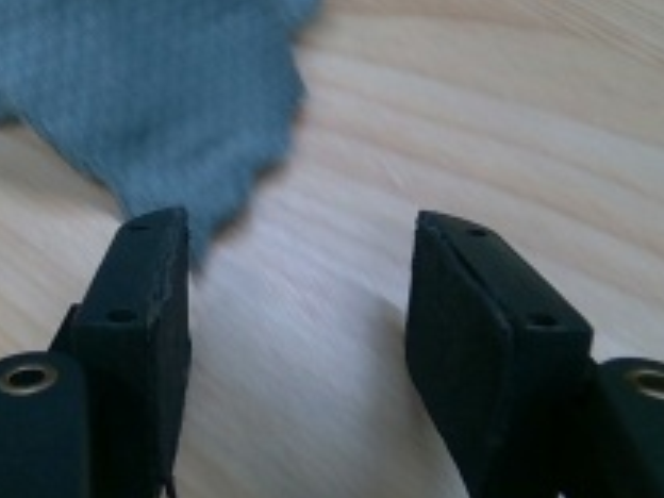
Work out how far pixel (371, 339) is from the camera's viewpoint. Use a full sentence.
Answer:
Pixel (371, 339) has a depth from the camera of 11.2 cm.
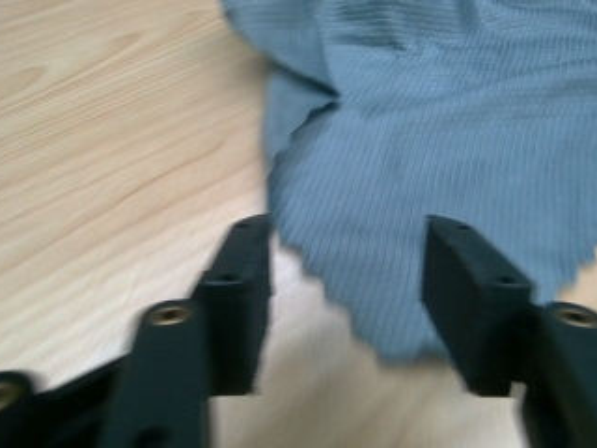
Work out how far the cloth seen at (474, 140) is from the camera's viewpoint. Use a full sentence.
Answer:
The cloth seen at (474, 140) has a depth from the camera of 17.1 cm.
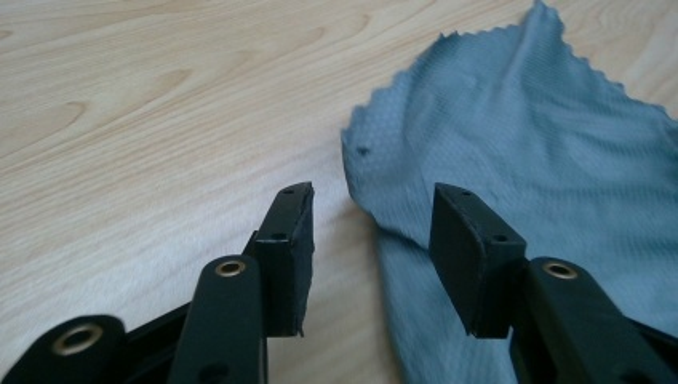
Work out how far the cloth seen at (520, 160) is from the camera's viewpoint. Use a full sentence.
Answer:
The cloth seen at (520, 160) has a depth from the camera of 18.1 cm.
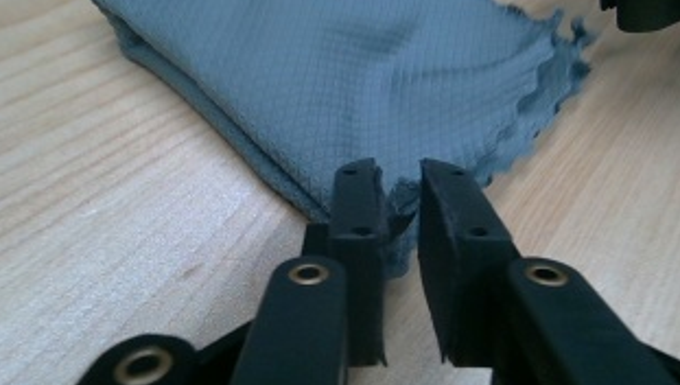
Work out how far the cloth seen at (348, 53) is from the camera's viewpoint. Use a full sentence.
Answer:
The cloth seen at (348, 53) has a depth from the camera of 13.7 cm.
